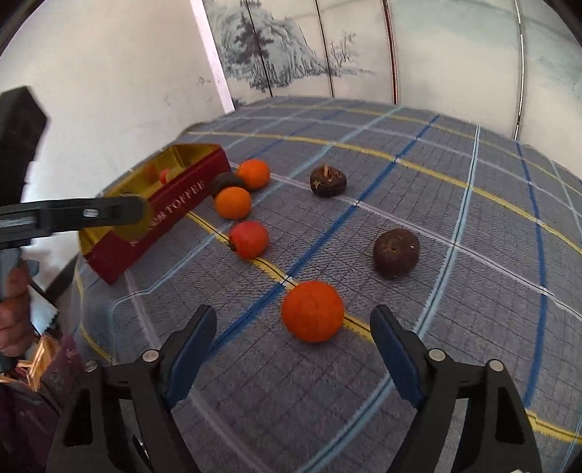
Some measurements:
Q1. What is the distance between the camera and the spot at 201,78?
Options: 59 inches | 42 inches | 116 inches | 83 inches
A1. 59 inches

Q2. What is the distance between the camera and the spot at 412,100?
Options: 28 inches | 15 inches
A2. 28 inches

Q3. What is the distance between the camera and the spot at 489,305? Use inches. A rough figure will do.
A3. 5 inches

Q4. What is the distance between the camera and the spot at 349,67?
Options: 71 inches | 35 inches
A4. 35 inches

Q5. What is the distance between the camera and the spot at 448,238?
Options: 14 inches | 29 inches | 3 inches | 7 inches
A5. 7 inches

